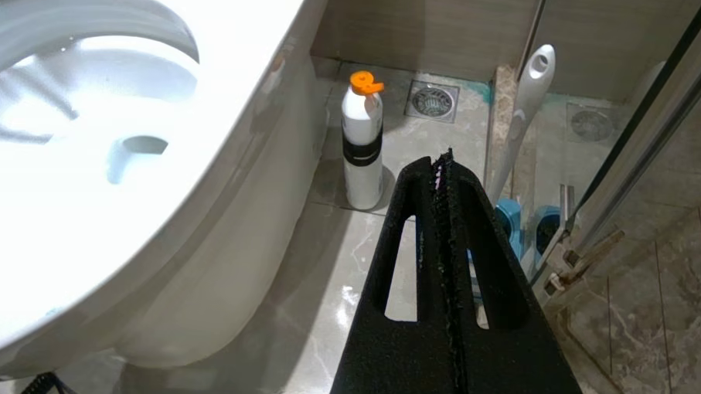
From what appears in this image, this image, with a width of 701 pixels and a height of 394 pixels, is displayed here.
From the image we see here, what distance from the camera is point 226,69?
45.8cm

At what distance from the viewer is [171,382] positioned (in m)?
0.700

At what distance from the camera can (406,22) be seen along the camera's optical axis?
88.1cm

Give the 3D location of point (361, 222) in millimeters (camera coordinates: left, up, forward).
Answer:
(-19, -41, 802)

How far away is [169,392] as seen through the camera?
0.693m

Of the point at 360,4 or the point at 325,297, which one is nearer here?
the point at 325,297

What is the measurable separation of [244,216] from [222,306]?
0.122m

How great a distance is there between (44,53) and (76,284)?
33.6cm

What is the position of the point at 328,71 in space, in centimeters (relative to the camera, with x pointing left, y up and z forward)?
(4.2, 24.6, 97.7)

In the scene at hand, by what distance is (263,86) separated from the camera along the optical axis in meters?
0.459

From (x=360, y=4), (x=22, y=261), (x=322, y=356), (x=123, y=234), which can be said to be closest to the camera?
(x=123, y=234)

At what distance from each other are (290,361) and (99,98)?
0.413 m

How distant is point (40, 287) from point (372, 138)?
16.93 inches

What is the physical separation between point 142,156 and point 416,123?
18.57 inches

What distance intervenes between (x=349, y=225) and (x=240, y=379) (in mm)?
275

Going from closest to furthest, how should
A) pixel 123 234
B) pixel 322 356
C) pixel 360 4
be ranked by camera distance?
pixel 123 234 < pixel 322 356 < pixel 360 4

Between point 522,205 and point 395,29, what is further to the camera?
point 395,29

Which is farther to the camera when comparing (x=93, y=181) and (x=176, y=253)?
(x=93, y=181)

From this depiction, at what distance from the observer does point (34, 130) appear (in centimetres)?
57.1

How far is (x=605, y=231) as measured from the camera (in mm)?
374

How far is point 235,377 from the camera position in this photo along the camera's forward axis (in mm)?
691

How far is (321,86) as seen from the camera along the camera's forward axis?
37.42 inches

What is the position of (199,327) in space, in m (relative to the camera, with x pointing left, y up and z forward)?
(0.187, -0.163, 0.635)
